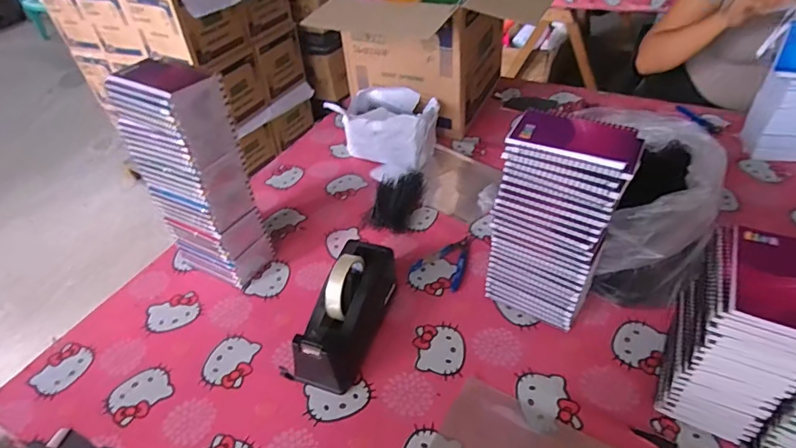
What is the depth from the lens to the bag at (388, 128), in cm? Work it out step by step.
Opposite edges: (323, 106), (440, 106)
True size across the view ≈ 24.9 cm
Size in pixels = 440 - 323 = 117 px
Focal length ≈ 470 px
Depth = focal length * true size / size in pixels = 470 * 24.9 / 117 = 100.0 cm
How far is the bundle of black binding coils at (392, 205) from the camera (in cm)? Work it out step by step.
Opposite edges: (412, 170), (395, 233)
True size across the view ≈ 12.4 cm
Size in pixels = sqrt((412 - 395)^2 + (233 - 170)^2) = 65 px
Depth = focal length * true size / size in pixels = 470 * 12.4 / 65 = 89.7 cm
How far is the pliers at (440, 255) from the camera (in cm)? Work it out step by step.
Opposite edges: (470, 236), (452, 291)
True size across the view ≈ 9.7 cm
Size in pixels = sqrt((470 - 452)^2 + (291 - 236)^2) = 58 px
Depth = focal length * true size / size in pixels = 470 * 9.7 / 58 = 78.6 cm
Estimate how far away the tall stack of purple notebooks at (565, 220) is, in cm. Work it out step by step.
Opposite edges: (585, 120), (510, 308)
True size across the view ≈ 27.4 cm
Size in pixels = sqrt((585 - 510)^2 + (308 - 120)^2) = 202 px
Depth = focal length * true size / size in pixels = 470 * 27.4 / 202 = 63.8 cm
